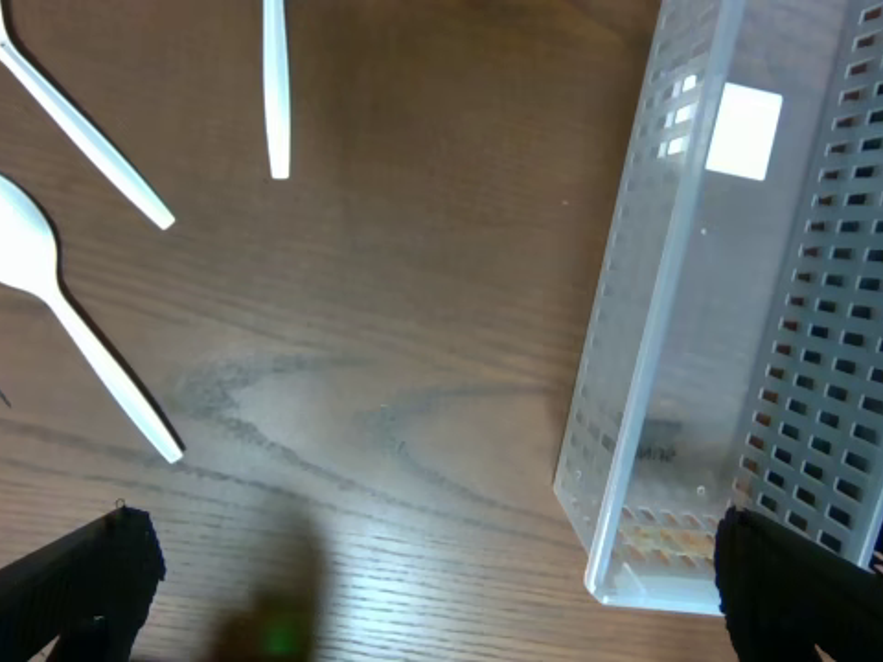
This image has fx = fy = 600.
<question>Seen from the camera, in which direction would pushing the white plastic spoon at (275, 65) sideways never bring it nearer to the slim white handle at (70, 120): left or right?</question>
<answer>Right</answer>
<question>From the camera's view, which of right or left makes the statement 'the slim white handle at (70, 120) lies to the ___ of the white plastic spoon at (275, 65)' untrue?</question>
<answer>Right</answer>
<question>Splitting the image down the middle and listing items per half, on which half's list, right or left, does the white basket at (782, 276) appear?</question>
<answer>Right</answer>
